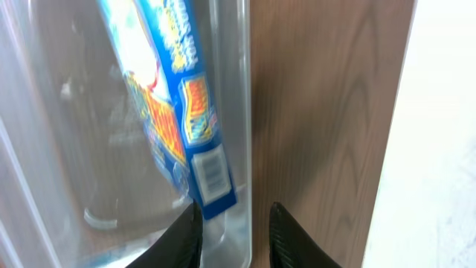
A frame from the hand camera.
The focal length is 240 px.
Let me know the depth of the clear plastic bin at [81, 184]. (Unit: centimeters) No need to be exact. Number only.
21

